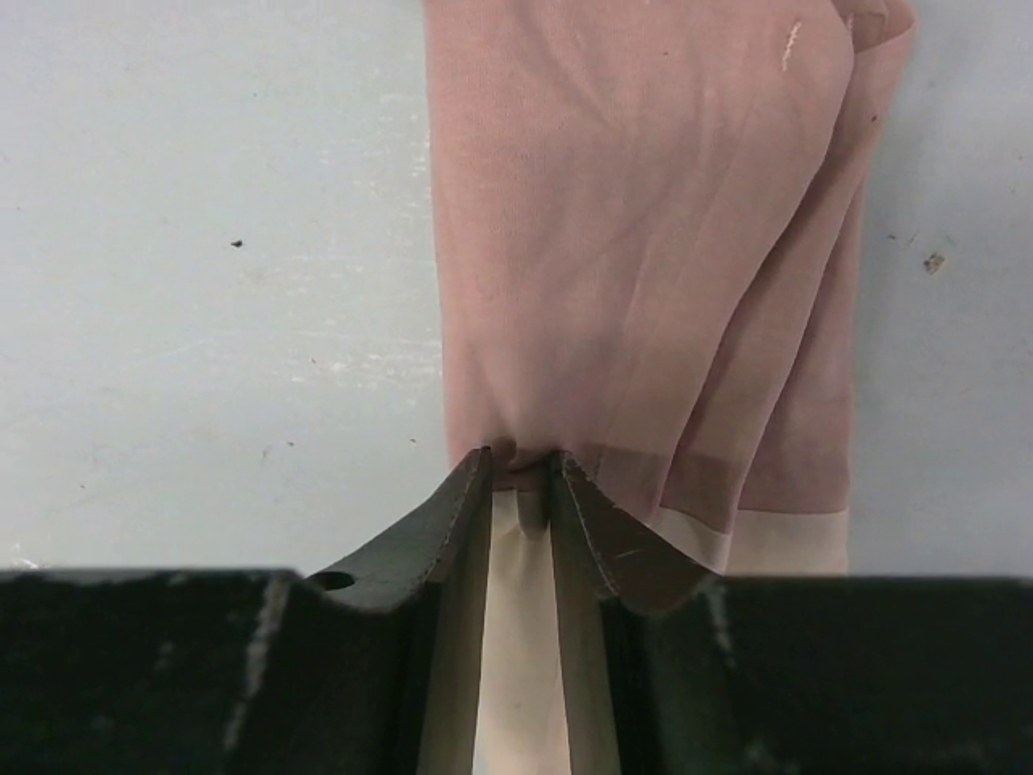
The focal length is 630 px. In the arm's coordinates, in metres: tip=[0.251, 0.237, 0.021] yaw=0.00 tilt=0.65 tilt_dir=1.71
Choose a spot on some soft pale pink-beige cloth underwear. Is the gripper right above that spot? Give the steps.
Soft pale pink-beige cloth underwear: pixel (651, 162)
Going straight down, the gripper lands at: (518, 463)
Gap right in the picture ≈ 0.028 m
Gap up in the picture ≈ 0.067 m
Picture right, in the arm's axes = (cos(yaw), sin(yaw)) = (cos(0.00), sin(0.00)) = (1.000, 0.000)
Picture up, in the arm's axes = (-sin(yaw), cos(yaw)) = (0.000, 1.000)
Move = gap right × picture right + gap up × picture up = 0.028 × (1.000, 0.000) + 0.067 × (0.000, 1.000) = (0.028, 0.067) m
Target = tip + move = (0.251, 0.237) + (0.028, 0.067) = (0.279, 0.304) m
Distance to move = √(0.028² + 0.067²) = 0.073 m
Lined up (within 0.02 m)? 0.073 ≥ 0.02, so no
